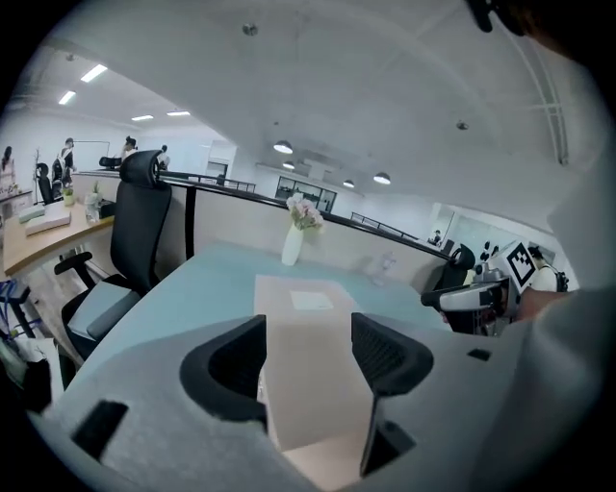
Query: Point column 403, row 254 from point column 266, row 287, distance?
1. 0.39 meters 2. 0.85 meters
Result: 2
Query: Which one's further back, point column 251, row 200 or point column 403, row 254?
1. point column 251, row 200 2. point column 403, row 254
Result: 2
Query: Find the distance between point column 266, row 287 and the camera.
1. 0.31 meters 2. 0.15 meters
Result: 1
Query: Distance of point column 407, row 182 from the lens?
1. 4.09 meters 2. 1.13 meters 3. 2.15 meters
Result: 1
